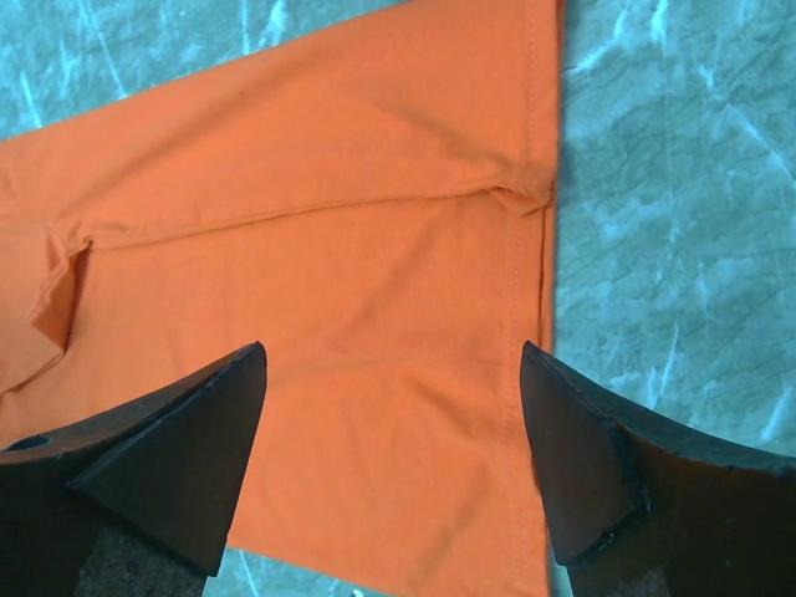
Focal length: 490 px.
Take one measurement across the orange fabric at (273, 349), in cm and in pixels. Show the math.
True span ≈ 33.3 cm
Edges: (269, 555), (281, 46)
Span in the image = sqrt((281 - 269)^2 + (555 - 46)^2) = 509 px
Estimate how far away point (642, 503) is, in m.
0.070
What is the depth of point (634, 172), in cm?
21.8
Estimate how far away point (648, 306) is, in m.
0.220
